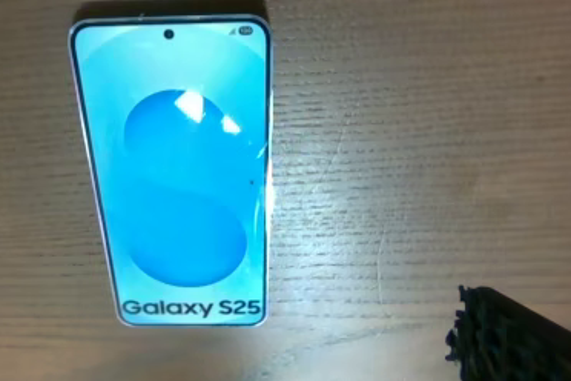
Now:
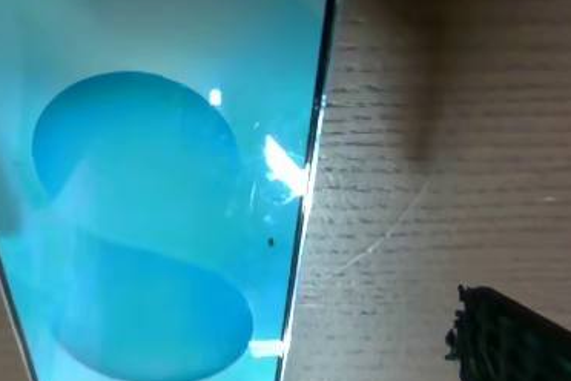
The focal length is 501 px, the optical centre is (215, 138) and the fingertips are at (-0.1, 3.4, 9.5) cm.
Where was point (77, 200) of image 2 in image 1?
[145, 162]
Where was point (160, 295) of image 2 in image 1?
[192, 220]
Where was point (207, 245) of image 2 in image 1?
[216, 187]
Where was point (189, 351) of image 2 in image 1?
[209, 262]
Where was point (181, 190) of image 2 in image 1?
[202, 153]
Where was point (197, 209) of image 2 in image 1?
[211, 164]
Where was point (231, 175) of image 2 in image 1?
[226, 144]
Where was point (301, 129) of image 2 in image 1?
[261, 118]
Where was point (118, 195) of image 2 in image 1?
[168, 158]
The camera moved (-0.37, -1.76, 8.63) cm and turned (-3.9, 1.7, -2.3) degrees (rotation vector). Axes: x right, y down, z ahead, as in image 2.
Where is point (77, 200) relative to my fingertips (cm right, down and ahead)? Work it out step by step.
In image 1: (145, 162)
Lens distortion: small
Corrected for the turn = (145, 162) rotated by (3.9, -1.7, 2.3) degrees = (130, 125)
Disparity in y = 125 − 200 = -75 px
Pixels from centre = 125 − 138 = -13 px
Depth = (focal length × move down − pixels from centre × move ahead) / disparity = (501 × (-1.76) − (-13) × 8.63) / (-75) = (-881.76 − (-112.19)) / (-75) = -769.57 / (-75) = 10.3 cm
Right of the camera = (x − centre x) × depth / focal length = (77 − 215) × 10.3 / 501 = -2.8 cm
Down from the camera = (y − centre y) × depth / focal length = (200 − 138) × 10.3 / 501 = 1.3 cm
From the fingertips = (right, down, depth) − fingertips = (-2.8, 1.3, 10.3) − (-0.1, 3.4, 9.5) = (-2.7, -2.1, 0.8) cm
Would the fingertips close on that exact spot? no
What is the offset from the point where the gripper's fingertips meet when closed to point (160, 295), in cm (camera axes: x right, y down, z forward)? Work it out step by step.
In image 1: (192, 220)
Lens distortion: small
Corrected for the turn = (192, 220) rotated by (3.9, -1.7, 2.3) degrees = (175, 184)
Disparity in y = 184 − 295 = -111 px
Pixels from centre = 184 − 138 = 46 px
Depth = (focal length × move down − pixels from centre × move ahead) / disparity = (501 × (-1.76) − 46 × 8.63) / (-111) = (-881.76 − 396.98) / (-111) = -1278.74 / (-111) = 11.5 cm
Right of the camera = (x − centre x) × depth / focal length = (160 − 215) × 11.5 / 501 = -1.3 cm
Down from the camera = (y − centre y) × depth / focal length = (295 − 138) × 11.5 / 501 = 3.6 cm
From the fingertips = (right, down, depth) − fingertips = (-1.3, 3.6, 11.5) − (-0.1, 3.4, 9.5) = (-1.2, 0.2, 2.0) cm
Would the fingertips close on that exact spot? no
